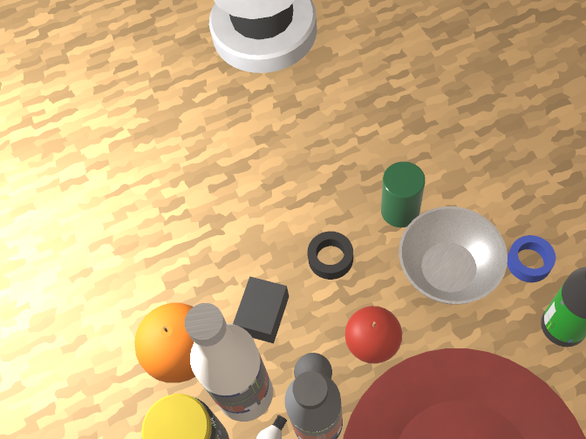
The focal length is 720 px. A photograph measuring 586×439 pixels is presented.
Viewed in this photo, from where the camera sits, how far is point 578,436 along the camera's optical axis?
697mm

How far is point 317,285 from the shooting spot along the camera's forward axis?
0.808 metres

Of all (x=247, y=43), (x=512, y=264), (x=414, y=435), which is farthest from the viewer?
(x=247, y=43)

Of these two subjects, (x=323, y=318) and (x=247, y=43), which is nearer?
(x=323, y=318)

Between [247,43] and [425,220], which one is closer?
[425,220]

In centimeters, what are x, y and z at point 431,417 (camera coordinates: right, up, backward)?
(14.1, -20.3, -72.8)

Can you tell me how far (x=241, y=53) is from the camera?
0.927 m

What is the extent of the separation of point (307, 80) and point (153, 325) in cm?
39.7

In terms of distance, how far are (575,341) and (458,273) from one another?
140 mm

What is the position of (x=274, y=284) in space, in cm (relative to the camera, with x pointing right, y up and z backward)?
(-2.0, -7.1, -77.8)

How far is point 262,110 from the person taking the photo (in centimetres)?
92.5

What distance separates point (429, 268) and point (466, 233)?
0.059 meters

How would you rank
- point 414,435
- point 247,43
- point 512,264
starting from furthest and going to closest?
point 247,43 → point 512,264 → point 414,435

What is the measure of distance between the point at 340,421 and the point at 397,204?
0.242 metres

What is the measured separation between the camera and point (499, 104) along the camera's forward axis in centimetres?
90.1

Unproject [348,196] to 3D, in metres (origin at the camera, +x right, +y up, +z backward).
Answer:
(0.066, 0.028, -0.857)

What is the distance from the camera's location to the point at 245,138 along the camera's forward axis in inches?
35.73

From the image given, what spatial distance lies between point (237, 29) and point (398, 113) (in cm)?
23.9

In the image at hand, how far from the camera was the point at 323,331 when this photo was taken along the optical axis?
0.783m

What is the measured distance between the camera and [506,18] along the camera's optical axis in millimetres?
964

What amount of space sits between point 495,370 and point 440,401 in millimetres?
65

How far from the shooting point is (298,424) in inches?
25.23
